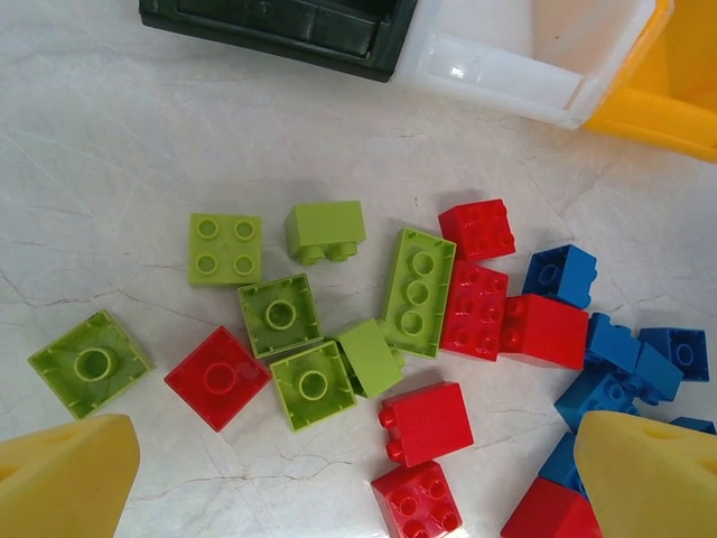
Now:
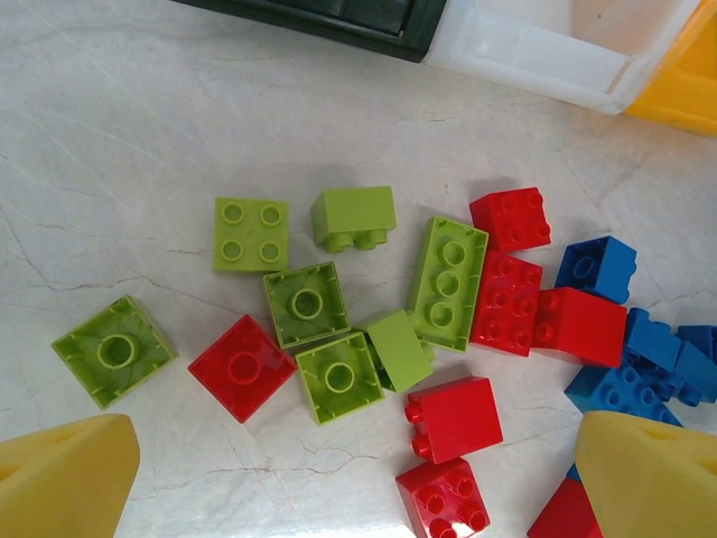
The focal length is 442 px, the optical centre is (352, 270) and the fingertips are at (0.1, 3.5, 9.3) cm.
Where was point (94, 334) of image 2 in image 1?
[71, 349]
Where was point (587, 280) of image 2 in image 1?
[551, 287]
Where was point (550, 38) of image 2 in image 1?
[509, 59]
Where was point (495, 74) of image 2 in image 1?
[459, 92]
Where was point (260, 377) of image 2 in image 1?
[235, 386]
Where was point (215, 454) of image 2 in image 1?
[193, 464]
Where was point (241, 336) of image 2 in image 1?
[216, 347]
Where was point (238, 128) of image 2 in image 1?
[212, 146]
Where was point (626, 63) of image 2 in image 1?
[581, 82]
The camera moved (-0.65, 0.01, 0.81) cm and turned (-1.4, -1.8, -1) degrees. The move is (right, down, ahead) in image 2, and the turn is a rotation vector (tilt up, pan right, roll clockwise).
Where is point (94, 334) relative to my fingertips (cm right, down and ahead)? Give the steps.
Same point in image 1: (71, 349)
Lens distortion: small
With the camera's turn undone = (71, 349) rotated by (1.4, 1.8, 1) degrees = (90, 332)
Shift in x = 90 - 94 = -4 px, too small to triangulate
Depth: about 17.0 cm
Right of the camera = (x - centre x) * depth / focal length = (94 - 352) * 17.0 / 442 = -9.9 cm
Down from the camera = (y - centre y) * depth / focal length = (334 - 270) * 17.0 / 442 = 2.5 cm
From the fingertips = (right, down, depth) - fingertips = (-9.9, 2.5, 17.0) - (0.1, 3.5, 9.3) = (-10.0, -1.0, 7.7) cm
Is that point where the fingertips would close? no
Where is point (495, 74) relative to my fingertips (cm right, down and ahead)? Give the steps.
Same point in image 1: (459, 92)
Lens distortion: small
With the camera's turn undone = (459, 92) rotated by (1.4, 1.8, 1) degrees = (478, 80)
Shift in x = 478 - 495 = -17 px
Pixels from centre = 478 - 352 = 126 px
Depth = (focal length * move right - pixels from centre * move ahead) / shift = (442 * (-0.65) - 126 * 0.81) / (-17) = (-287.3 - 102.06) / (-17) = -389.36 / (-17) = 22.9 cm
Right of the camera: about 7.5 cm
Down from the camera: about -10.3 cm
From the fingertips = (right, down, depth) - fingertips = (7.5, -10.3, 22.9) - (0.1, 3.5, 9.3) = (7.4, -13.8, 13.6) cm
Is that point where the fingertips would close? no
